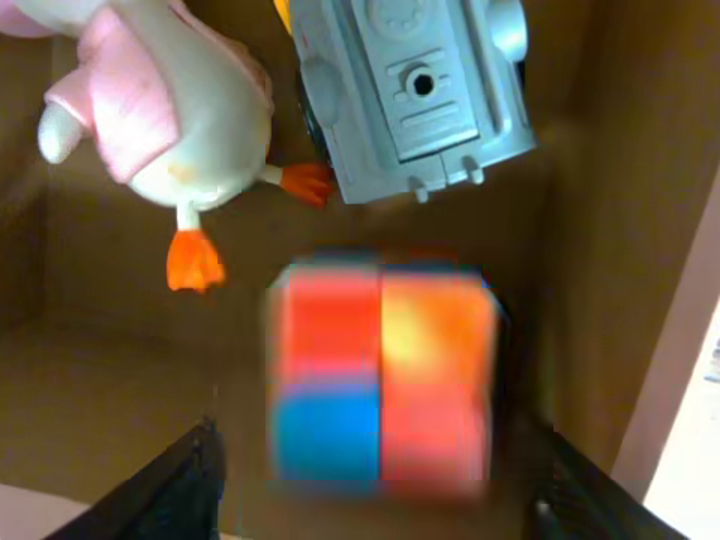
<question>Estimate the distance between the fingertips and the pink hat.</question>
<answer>15.6 centimetres in a straight line.</answer>
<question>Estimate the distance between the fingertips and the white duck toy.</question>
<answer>10.2 centimetres in a straight line.</answer>
